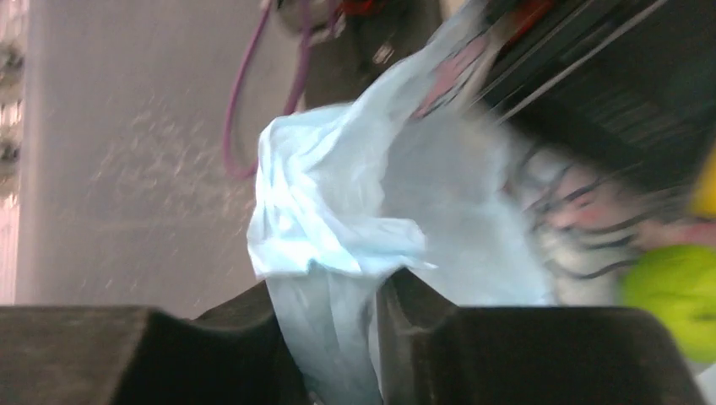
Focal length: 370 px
how far the green fruit from gripper fingers

roughly 7.8 inches

